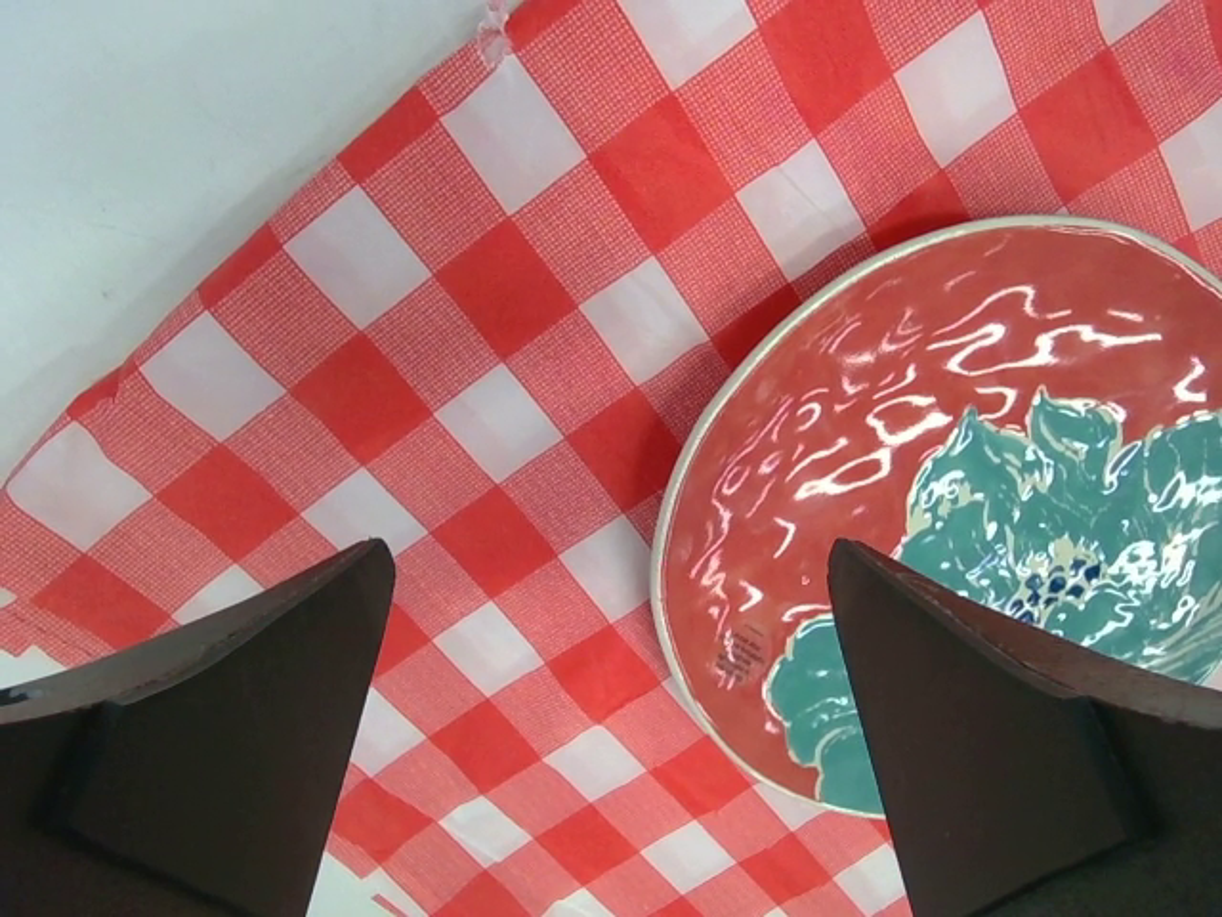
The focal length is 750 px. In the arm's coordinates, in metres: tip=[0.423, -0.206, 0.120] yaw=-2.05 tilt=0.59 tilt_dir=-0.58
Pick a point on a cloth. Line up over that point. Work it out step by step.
Cloth: at (461, 358)
Where the gripper would land: (591, 433)
Gap right in the image ≈ -0.040 m
Gap up in the image ≈ 0.025 m
Image right, in the arm's axes = (cos(yaw), sin(yaw)) = (cos(-2.05), sin(-2.05)) = (-0.461, -0.887)
Image up, in the arm's axes = (-sin(yaw), cos(yaw)) = (0.887, -0.461)
Move = gap right × image right + gap up × image up = -0.040 × (-0.461, -0.887) + 0.025 × (0.887, -0.461) = (0.041, 0.024) m
New position = tip + move = (0.423, -0.206) + (0.041, 0.024) = (0.464, -0.182) m
Distance to move = √(0.041² + 0.024²) = 0.048 m
Lined up before moving (within 0.02 m)? 0.048 ≥ 0.02, so no
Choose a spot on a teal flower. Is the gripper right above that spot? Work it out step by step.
Teal flower: at (1075, 530)
Where the gripper would land: (591, 433)
Gap right in the image ≈ 0.171 m
Gap up in the image ≈ -0.037 m
Image right, in the arm's axes = (cos(yaw), sin(yaw)) = (cos(-2.05), sin(-2.05)) = (-0.461, -0.887)
Image up, in the arm's axes = (-sin(yaw), cos(yaw)) = (0.887, -0.461)
Move = gap right × image right + gap up × image up = 0.171 × (-0.461, -0.887) + (-0.037) × (0.887, -0.461) = (-0.112, -0.135) m
New position = tip + move = (0.423, -0.206) + (-0.112, -0.135) = (0.311, -0.341) m
Distance to move = √((-0.112)² + (-0.135)²) = 0.175 m
Lined up (within 0.02 m)? 0.175 ≥ 0.02, so no
